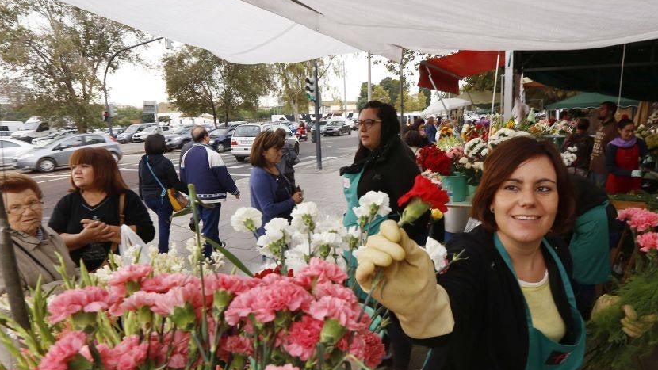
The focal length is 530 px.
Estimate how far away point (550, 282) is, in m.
1.595
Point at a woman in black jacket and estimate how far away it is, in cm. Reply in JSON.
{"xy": [390, 181], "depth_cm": 263.9}
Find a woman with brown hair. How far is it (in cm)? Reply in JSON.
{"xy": [492, 287], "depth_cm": 151.6}
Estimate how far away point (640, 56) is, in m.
5.890
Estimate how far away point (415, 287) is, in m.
1.091
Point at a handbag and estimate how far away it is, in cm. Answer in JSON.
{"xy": [170, 192], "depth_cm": 448.8}
